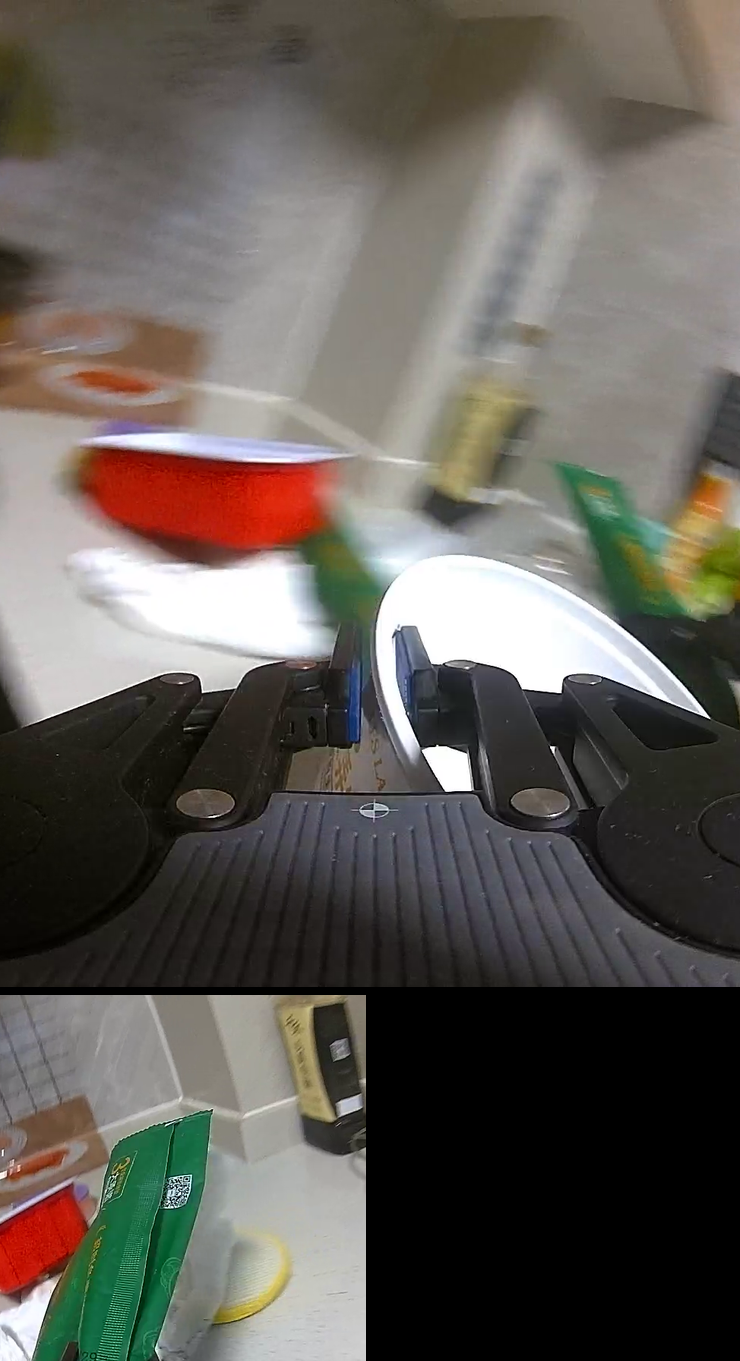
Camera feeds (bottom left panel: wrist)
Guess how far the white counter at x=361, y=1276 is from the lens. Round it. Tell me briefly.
The white counter at x=361, y=1276 appears at a camera distance of 29 centimeters.
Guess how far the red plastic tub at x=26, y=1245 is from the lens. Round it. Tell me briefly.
The red plastic tub at x=26, y=1245 appears at a camera distance of 32 centimeters.
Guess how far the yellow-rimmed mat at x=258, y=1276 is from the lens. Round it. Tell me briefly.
The yellow-rimmed mat at x=258, y=1276 appears at a camera distance of 33 centimeters.
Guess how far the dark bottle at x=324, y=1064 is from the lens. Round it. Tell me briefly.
The dark bottle at x=324, y=1064 appears at a camera distance of 45 centimeters.
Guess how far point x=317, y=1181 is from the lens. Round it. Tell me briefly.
Point x=317, y=1181 appears at a camera distance of 45 centimeters.
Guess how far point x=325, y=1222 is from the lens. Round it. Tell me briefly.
Point x=325, y=1222 appears at a camera distance of 37 centimeters.
